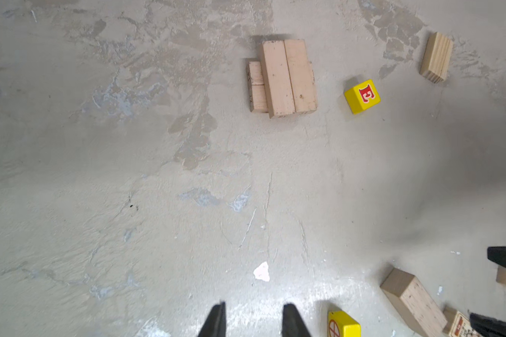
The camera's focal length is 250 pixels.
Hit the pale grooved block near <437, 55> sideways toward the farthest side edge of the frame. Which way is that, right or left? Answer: Left
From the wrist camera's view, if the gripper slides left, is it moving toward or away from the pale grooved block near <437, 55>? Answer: Away from
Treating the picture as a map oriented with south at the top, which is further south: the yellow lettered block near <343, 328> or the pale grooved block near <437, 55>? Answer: The pale grooved block
